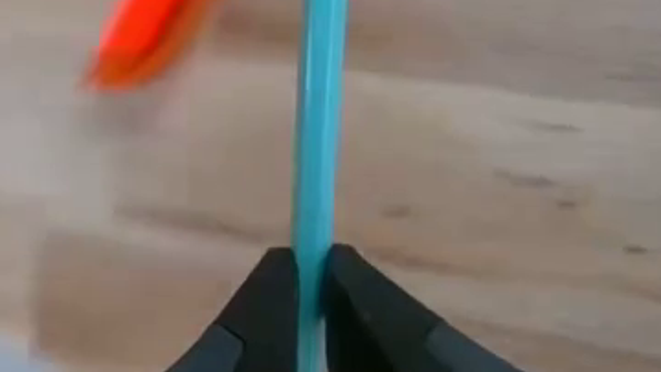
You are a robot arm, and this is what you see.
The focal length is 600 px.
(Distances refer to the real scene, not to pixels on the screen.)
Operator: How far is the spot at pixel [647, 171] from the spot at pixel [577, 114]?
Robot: 0.8 inches
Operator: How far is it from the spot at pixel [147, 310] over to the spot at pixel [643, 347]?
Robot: 5.0 inches
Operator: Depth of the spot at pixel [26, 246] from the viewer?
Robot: 6.4 inches
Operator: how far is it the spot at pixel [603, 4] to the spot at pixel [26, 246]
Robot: 6.5 inches
